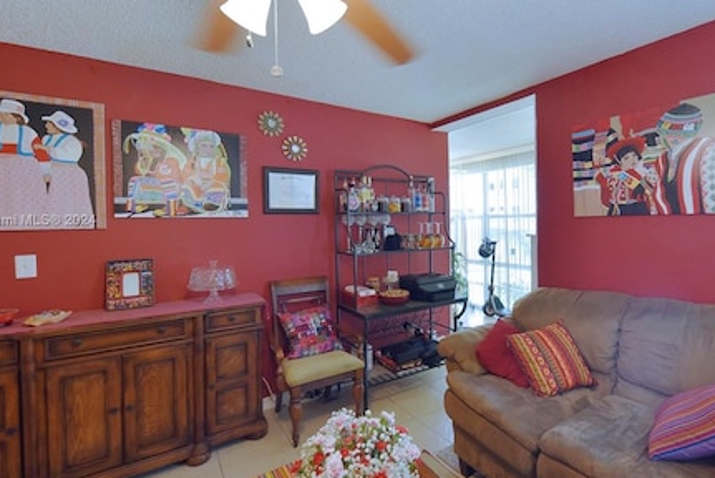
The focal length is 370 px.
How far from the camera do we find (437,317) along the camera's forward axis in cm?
398

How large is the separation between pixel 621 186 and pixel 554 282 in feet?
2.85

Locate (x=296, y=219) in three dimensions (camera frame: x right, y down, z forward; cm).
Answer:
(-46, -17, 322)

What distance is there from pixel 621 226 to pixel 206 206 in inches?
113

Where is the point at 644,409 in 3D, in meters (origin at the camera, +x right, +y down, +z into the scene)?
(1.42, 0.84, 1.65)

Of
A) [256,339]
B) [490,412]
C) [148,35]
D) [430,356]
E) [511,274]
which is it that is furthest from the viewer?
[511,274]

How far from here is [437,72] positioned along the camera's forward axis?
249 centimetres

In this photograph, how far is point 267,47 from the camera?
88.9 inches

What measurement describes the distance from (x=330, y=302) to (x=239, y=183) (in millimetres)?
1249

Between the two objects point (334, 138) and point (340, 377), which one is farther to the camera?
point (334, 138)

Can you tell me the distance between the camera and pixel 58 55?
248 cm

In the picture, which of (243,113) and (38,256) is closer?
(38,256)

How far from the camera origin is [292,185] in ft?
10.4

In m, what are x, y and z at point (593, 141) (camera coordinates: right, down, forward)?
(1.62, -0.66, 2.26)

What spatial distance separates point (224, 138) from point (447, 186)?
217cm

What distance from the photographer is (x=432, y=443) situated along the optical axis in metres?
2.42

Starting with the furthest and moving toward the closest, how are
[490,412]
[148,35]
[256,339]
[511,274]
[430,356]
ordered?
[511,274] → [430,356] → [256,339] → [148,35] → [490,412]

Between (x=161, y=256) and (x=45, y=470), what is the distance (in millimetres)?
1221

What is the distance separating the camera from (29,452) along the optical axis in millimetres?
2168

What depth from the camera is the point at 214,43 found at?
2.24 meters

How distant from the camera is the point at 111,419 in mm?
2328

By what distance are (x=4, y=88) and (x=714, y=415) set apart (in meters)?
3.81

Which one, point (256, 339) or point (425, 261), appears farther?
point (425, 261)
